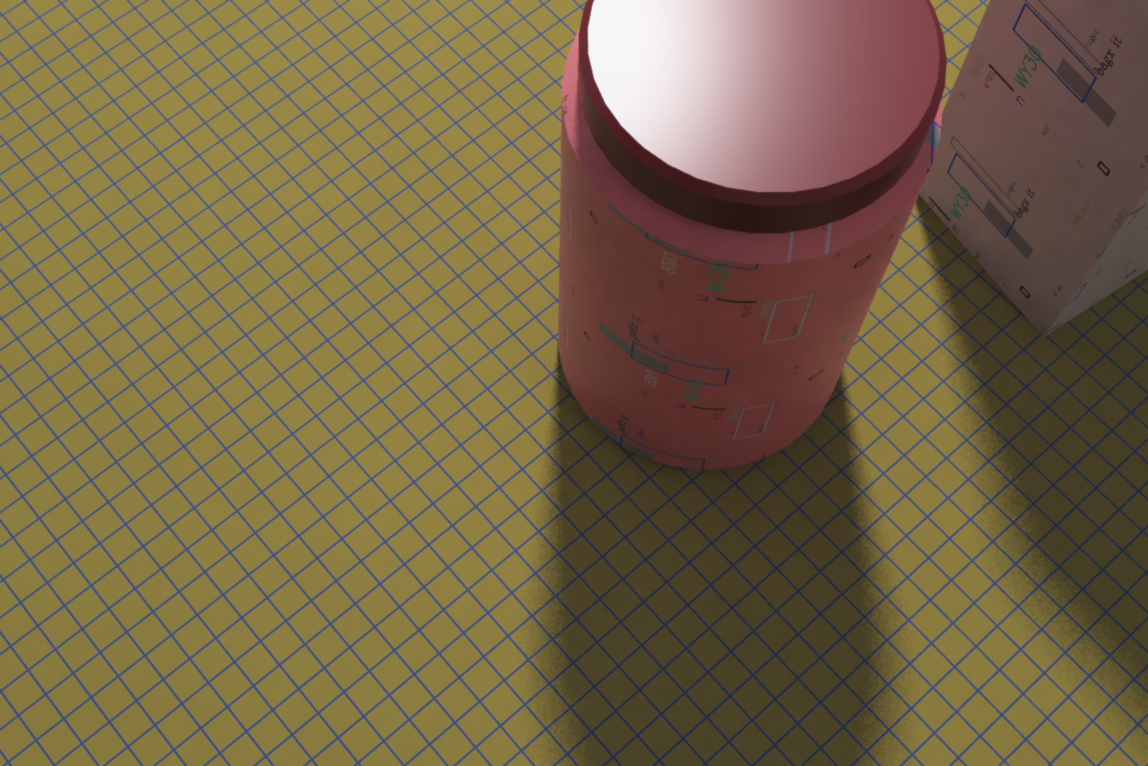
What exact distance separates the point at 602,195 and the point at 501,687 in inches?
6.01

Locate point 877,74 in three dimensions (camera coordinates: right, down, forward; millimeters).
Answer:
(63, -64, 309)

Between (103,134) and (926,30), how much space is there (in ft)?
0.911

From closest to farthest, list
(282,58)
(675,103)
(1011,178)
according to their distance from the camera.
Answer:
1. (675,103)
2. (1011,178)
3. (282,58)

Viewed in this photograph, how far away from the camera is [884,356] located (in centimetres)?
44.8

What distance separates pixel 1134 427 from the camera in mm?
440

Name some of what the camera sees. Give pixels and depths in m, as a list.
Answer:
- jar (734,209): 0.301 m

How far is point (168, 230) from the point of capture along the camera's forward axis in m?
0.461

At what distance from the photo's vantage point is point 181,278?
1.492ft

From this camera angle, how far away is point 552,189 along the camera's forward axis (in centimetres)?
47.0

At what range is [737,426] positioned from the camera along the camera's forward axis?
0.397 metres

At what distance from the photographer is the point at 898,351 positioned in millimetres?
449

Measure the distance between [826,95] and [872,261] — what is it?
0.045 m

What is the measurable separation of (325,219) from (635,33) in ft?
0.585

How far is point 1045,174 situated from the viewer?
406 millimetres

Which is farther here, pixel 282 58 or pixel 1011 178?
pixel 282 58

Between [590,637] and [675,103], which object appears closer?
[675,103]

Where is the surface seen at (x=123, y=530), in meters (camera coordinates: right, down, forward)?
(-0.128, 0.042, 0.422)
